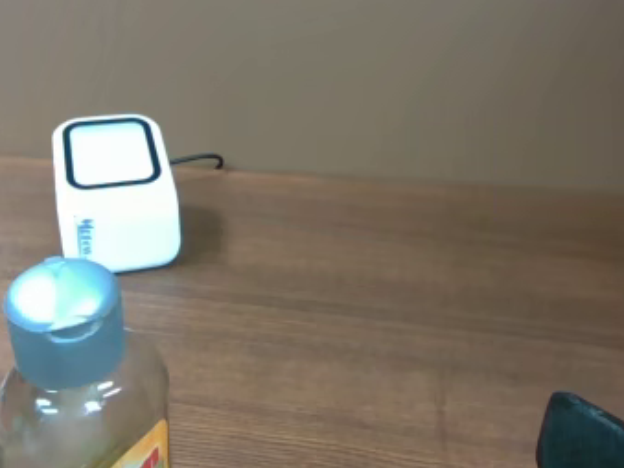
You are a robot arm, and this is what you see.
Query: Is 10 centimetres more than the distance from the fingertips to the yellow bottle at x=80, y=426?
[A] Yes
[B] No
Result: [A] Yes
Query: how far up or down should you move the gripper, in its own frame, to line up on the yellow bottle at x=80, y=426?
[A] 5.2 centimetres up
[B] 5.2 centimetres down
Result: [B] 5.2 centimetres down
